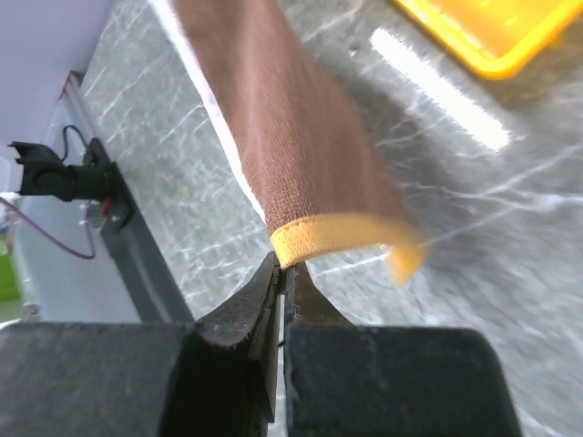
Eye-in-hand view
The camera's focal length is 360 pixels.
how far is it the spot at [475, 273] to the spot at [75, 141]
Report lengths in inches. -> Approximately 32.0 inches.
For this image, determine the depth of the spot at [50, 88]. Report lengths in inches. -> 30.3 inches.
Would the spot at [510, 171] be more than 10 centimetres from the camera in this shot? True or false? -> True.
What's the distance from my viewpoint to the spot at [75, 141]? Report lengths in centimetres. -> About 76.7 centimetres from the camera.
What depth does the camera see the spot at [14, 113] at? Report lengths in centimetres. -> Looks like 77.1 centimetres.
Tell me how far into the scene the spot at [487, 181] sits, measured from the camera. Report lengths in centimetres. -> 30.1 centimetres, roughly.
